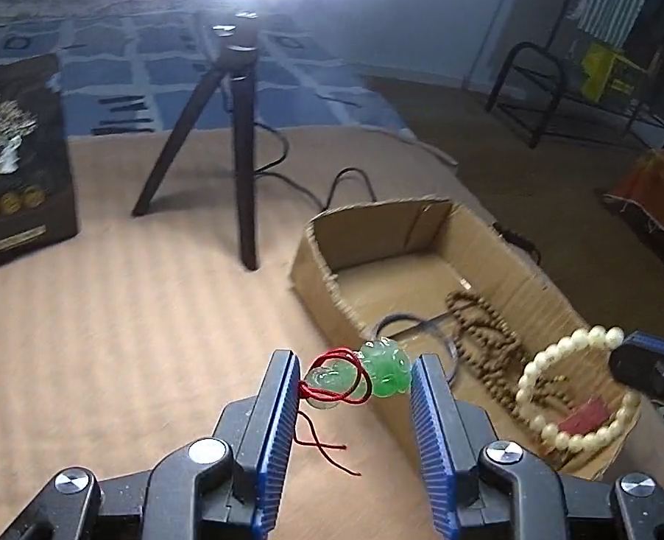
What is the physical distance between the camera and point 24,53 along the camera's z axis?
60.9 cm

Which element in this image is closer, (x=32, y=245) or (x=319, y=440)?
(x=319, y=440)

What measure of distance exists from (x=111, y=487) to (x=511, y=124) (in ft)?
6.782

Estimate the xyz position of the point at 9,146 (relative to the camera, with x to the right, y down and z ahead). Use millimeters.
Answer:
(-244, -89, 269)

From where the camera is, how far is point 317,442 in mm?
275

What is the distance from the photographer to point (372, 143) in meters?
0.597

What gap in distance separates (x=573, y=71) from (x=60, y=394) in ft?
6.978

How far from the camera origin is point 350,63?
175.7 cm

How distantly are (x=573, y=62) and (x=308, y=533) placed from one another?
213.5 centimetres

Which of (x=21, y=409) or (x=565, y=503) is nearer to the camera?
(x=565, y=503)

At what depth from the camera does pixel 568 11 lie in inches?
56.84

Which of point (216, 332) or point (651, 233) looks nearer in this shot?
point (216, 332)

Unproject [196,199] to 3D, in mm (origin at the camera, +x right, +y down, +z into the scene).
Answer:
(-131, -68, 423)

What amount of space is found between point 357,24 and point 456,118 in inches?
21.89

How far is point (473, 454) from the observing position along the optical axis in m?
0.081

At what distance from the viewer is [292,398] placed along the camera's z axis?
10.8 centimetres

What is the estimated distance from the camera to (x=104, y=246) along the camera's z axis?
0.350 m

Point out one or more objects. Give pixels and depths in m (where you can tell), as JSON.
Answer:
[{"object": "tan blanket", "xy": [20, 376], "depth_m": 0.246}, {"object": "green jade pendant", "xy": [384, 368]}, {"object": "cream bead bracelet", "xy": [576, 390]}]
